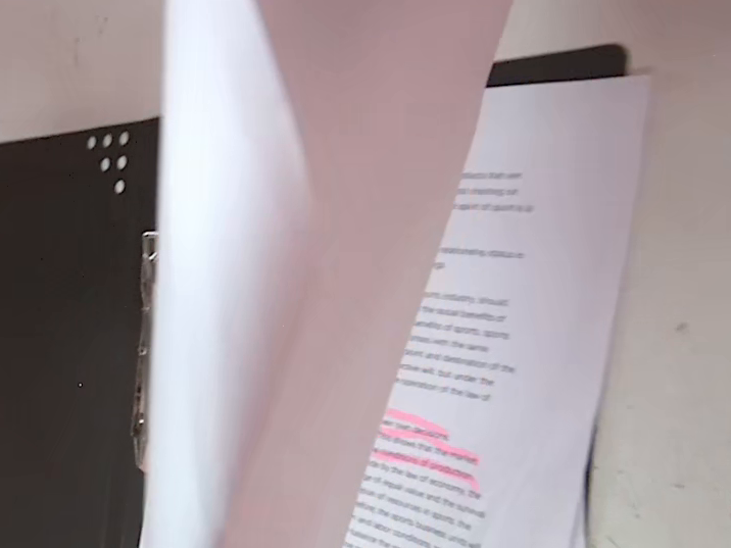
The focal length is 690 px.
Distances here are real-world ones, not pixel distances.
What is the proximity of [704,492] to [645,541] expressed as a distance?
0.085ft

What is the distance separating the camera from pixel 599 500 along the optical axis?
304 mm

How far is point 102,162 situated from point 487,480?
0.29 m

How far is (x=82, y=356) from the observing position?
424 millimetres

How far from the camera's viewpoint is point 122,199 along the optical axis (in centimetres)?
42.4

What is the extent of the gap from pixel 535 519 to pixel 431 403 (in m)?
0.06

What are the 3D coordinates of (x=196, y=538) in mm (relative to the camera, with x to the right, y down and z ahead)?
(-18, 27, 72)

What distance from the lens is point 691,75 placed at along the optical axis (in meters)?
0.31

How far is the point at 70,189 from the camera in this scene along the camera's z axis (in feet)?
1.46

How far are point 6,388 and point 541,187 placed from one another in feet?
1.20

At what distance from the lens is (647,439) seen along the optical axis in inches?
11.84

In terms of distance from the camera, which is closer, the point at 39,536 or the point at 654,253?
the point at 654,253

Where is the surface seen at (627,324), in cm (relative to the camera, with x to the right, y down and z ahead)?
(9.4, 1.9, 30.8)

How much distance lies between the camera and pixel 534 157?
329 mm

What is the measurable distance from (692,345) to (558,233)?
0.198 feet

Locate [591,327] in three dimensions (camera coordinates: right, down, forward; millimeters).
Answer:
(82, 21, 312)

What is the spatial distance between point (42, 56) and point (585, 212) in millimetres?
380

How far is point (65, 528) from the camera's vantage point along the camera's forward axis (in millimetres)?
414

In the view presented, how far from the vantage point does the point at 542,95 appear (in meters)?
0.33
